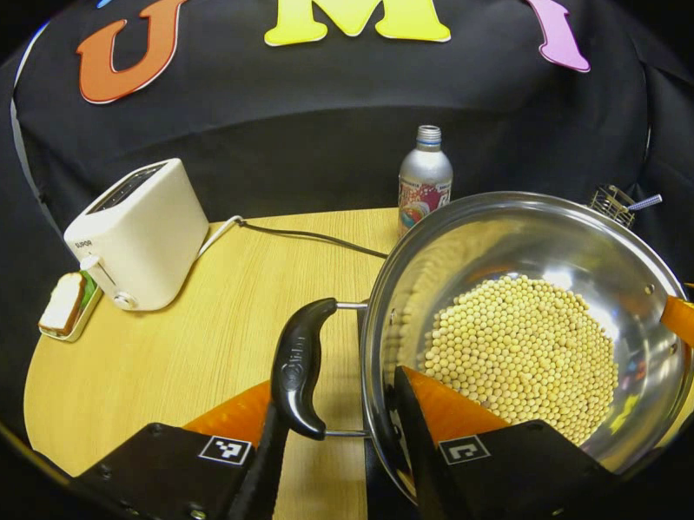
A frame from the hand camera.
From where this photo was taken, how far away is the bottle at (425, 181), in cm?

29.4 centimeters

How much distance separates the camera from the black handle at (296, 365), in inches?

4.3 inches

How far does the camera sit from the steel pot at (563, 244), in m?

0.185 meters

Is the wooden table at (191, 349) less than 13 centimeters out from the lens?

No

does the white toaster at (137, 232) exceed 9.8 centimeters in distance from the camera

Yes

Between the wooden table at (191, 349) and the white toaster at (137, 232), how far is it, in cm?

15.8 centimeters

